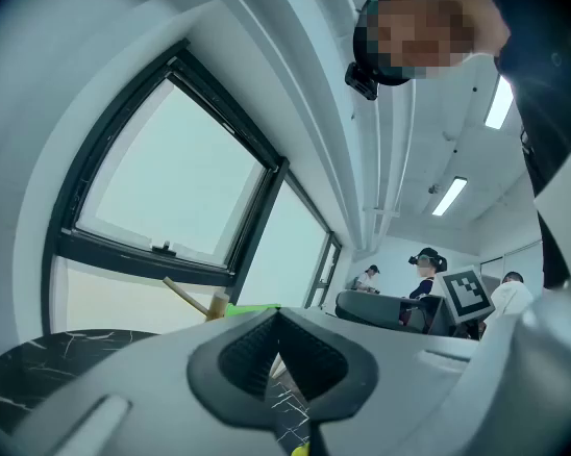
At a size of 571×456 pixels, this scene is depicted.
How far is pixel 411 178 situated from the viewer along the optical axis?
2557 mm

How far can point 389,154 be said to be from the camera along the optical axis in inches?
42.34

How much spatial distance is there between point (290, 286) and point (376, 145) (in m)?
1.604

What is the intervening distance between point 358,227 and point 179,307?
2.577m

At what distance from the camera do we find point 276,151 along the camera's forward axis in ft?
3.406

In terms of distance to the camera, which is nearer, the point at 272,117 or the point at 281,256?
the point at 272,117

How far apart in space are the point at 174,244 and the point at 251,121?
0.791 meters

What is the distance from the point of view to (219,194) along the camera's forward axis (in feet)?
2.688

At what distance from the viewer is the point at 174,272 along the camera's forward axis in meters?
0.609

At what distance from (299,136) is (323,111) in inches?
10.33

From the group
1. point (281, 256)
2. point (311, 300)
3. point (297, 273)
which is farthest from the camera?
point (311, 300)

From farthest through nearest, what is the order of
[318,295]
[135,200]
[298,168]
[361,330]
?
[318,295] > [298,168] > [135,200] > [361,330]

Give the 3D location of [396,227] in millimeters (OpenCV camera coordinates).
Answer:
(2862, -24, 3631)

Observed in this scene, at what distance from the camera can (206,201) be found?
2.511 ft

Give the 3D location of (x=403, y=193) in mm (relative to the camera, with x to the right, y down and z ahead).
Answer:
(2650, -787, 3061)

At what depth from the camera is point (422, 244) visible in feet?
10.613

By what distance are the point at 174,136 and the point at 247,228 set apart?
628mm

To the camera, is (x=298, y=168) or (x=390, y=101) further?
(x=298, y=168)

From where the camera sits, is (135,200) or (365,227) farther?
(365,227)

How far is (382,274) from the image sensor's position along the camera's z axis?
3.402 meters

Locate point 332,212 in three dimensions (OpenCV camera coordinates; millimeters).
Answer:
(541, -174, 1765)

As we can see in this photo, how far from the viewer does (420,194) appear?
2809 millimetres

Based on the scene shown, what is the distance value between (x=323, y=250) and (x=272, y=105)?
83.18 inches
